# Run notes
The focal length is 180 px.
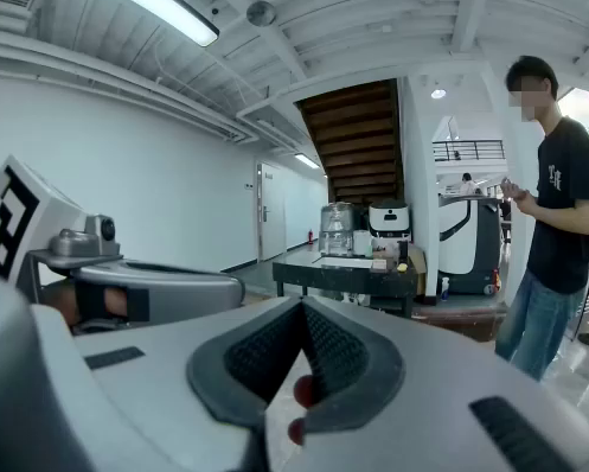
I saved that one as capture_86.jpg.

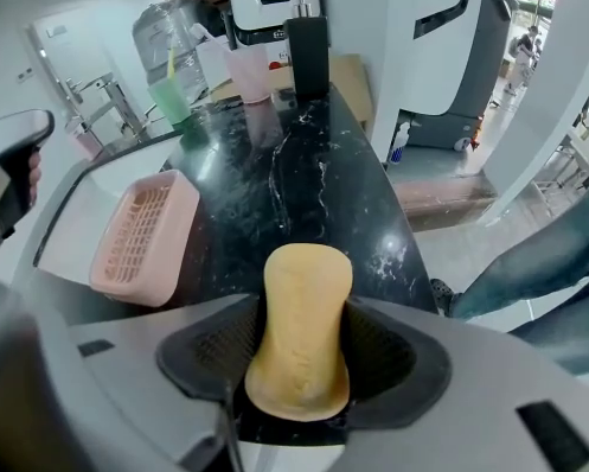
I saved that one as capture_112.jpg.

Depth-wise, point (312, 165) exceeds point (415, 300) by 0.07 m.
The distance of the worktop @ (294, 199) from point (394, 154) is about 0.94 m.
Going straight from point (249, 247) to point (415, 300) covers 0.12 m.
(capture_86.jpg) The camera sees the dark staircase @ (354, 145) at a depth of 2.45 m.
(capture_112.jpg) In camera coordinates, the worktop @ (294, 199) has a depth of 0.15 m.
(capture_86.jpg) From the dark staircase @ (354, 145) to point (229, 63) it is 2.08 m.
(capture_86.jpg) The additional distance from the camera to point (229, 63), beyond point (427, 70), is 0.30 m.
